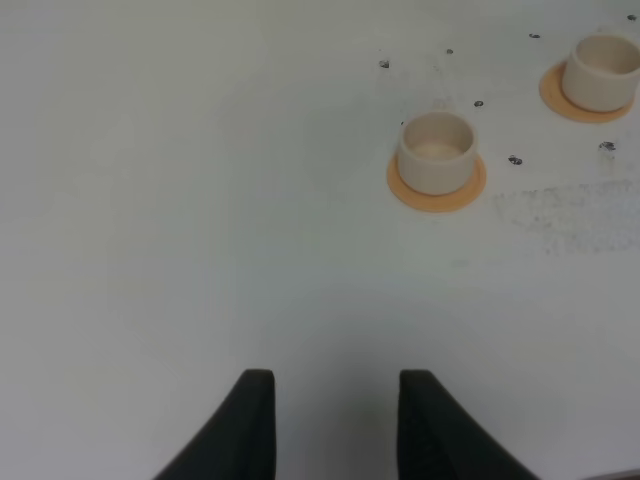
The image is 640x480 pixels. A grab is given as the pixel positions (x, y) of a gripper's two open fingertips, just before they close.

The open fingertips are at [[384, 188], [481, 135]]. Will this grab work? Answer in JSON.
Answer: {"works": true}

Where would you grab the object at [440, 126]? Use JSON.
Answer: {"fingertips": [[382, 160], [489, 167]]}

